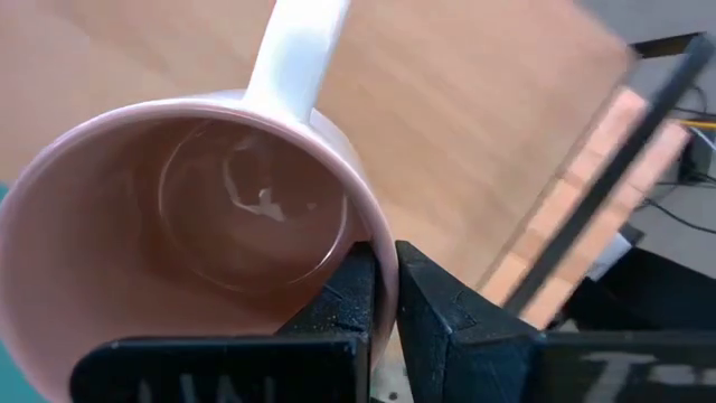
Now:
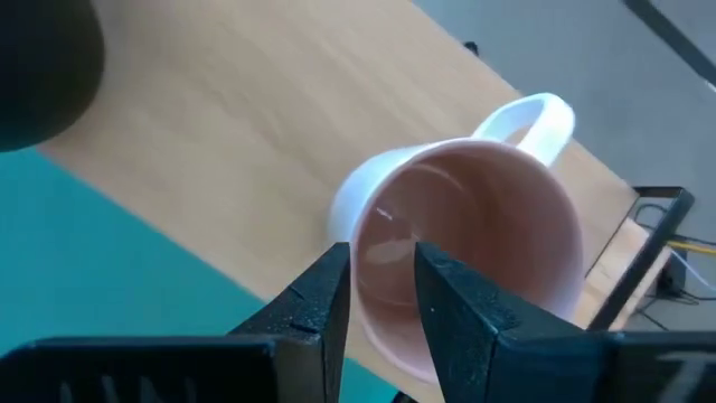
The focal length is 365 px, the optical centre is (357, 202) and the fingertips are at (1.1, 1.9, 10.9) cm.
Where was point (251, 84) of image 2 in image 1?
out of view
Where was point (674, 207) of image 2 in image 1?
[683, 66]
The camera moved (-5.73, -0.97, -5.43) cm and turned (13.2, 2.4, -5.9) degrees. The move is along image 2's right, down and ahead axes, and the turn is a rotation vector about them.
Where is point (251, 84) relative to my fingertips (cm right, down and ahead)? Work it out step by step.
Match in image 1: out of view, so can't triangulate
Depth ~ 20.7 cm
Right of the camera = (x - centre x) * depth / focal length = (251 - 357) * 20.7 / 365 = -6.0 cm
Down from the camera = (y - centre y) * depth / focal length = (84 - 202) * 20.7 / 365 = -6.7 cm
From the fingertips = (right, down, depth) - fingertips = (-6.0, -6.7, 20.7) - (1.1, 1.9, 10.9) = (-7.1, -8.6, 9.8) cm
Between the fingers? no
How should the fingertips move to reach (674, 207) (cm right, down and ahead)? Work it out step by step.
Match in image 1: (683, 66)
Lens distortion: small
With the camera's turn undone = (683, 66) rotated by (-13.2, -2.4, 5.9) degrees = (650, 189)
Parallax in x = 650 - 674 = -24 px
Pixels from centre = 650 - 357 = 293 px
Depth = (focal length * move right - pixels from centre * move ahead) / parallax = (365 * (-5.73) - 293 * (-5.43)) / (-24) = (-2091.45 - (-1590.99)) / (-24) = -500.46 / (-24) = 20.9 cm
Right of the camera ~ 18.4 cm
Down from the camera ~ 0.3 cm
From the fingertips = (right, down, depth) - fingertips = (18.4, 0.3, 20.9) - (1.1, 1.9, 10.9) = (17.3, -1.6, 10.0) cm
Between the fingers? no
